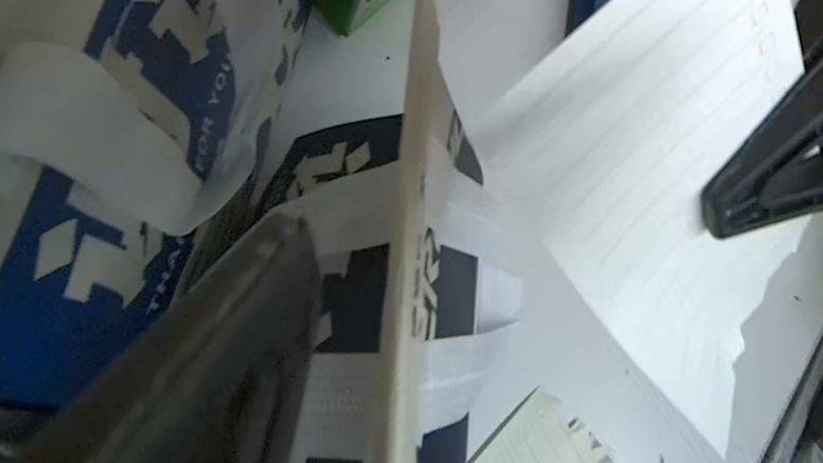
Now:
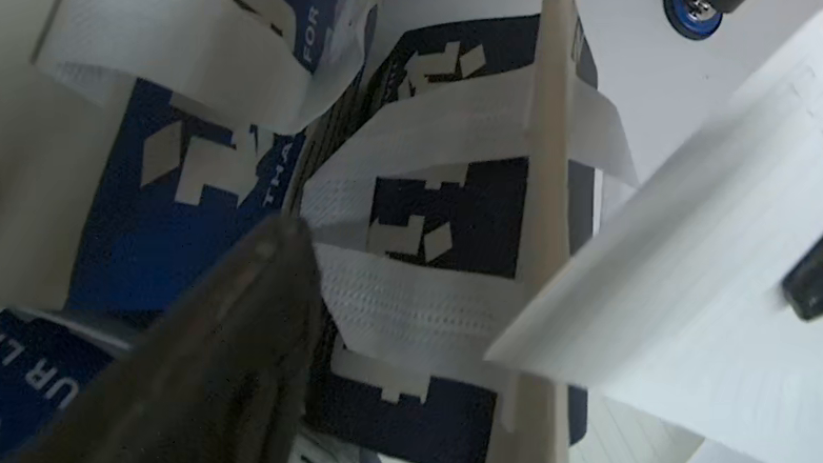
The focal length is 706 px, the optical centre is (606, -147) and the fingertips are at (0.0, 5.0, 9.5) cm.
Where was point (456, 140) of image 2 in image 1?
[340, 230]
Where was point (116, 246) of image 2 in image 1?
[6, 337]
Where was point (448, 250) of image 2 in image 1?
[329, 338]
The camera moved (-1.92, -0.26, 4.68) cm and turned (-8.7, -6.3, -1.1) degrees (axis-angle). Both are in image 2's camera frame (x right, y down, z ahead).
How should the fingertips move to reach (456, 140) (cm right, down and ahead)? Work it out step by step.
Match in image 1: (340, 230)
Lens distortion: small, but non-square pixels can throw off triangulation
Depth by eye ≈ 23.0 cm
Right of the camera ≈ -4.9 cm
Down from the camera ≈ 8.8 cm
From the fingertips = (right, down, depth) − fingertips = (-4.9, 8.8, 23.0) − (0.0, 5.0, 9.5) = (-4.9, 3.8, 13.5) cm
If I closed now, would that point be between the fingertips? no
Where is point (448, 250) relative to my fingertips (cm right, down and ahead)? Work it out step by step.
Match in image 1: (329, 338)
Lens distortion: small, but non-square pixels can throw off triangulation
Depth by eye ≈ 22.2 cm
Right of the camera ≈ -5.0 cm
Down from the camera ≈ 11.7 cm
From the fingertips = (right, down, depth) − fingertips = (-5.0, 11.7, 22.2) − (0.0, 5.0, 9.5) = (-5.0, 6.7, 12.7) cm
If I closed now, would that point be between the fingertips? no
